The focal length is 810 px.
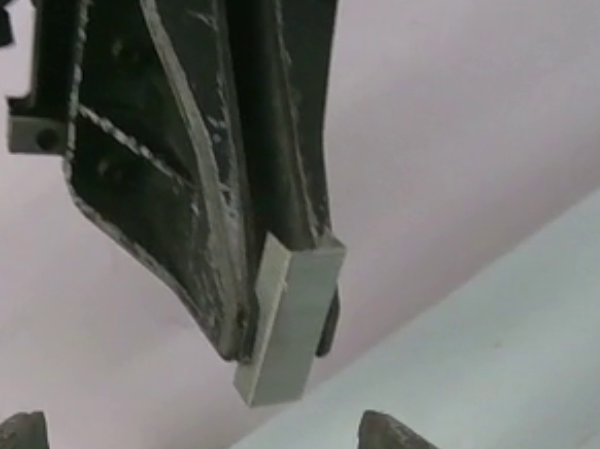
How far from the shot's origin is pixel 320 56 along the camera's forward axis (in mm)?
178

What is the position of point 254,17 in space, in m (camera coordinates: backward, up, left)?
(-0.179, 0.043, 0.010)

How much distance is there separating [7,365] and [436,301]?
0.436m

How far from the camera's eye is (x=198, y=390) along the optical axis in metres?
0.801

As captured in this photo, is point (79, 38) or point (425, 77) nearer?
point (79, 38)

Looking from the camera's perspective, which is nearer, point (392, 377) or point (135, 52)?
point (135, 52)

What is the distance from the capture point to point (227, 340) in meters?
0.164

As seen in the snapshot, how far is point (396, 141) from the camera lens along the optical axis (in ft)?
2.595

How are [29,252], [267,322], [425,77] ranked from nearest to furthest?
[267,322], [29,252], [425,77]

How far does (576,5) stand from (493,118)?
4.82 inches

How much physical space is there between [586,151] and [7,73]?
559mm

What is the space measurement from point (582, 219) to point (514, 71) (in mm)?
153

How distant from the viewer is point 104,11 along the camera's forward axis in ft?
0.576

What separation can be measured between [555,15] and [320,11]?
68.3 cm

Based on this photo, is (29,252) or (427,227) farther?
(427,227)

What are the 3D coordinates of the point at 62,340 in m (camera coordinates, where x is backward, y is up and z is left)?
(-0.744, -0.110, 0.226)

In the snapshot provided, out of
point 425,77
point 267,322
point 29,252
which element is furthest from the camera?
point 425,77

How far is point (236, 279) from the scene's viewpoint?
0.534 feet

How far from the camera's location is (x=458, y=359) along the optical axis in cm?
71.9

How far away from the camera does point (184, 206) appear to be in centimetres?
17.4

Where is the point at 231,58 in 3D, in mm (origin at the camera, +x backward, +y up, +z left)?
(-179, 35, 15)

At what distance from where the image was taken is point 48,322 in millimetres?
735
